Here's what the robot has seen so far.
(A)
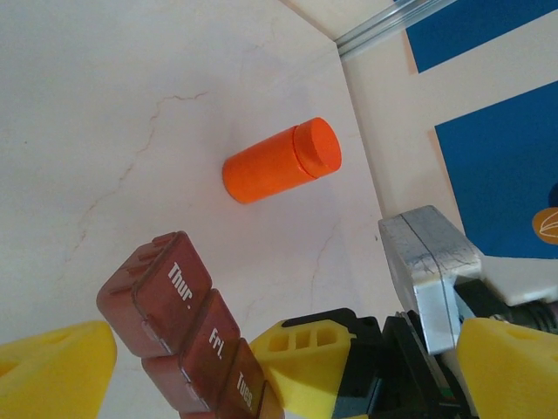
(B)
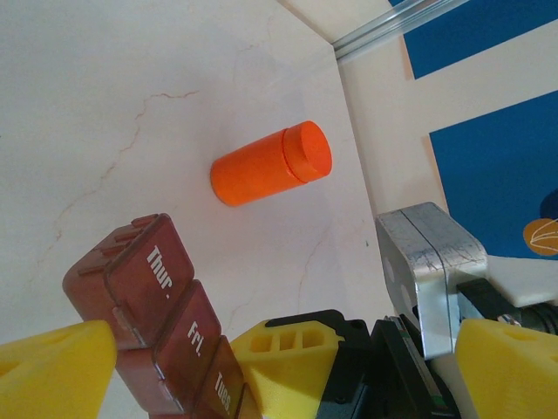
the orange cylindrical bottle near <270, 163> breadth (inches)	1.9
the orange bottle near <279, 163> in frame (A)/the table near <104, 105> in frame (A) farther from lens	orange bottle
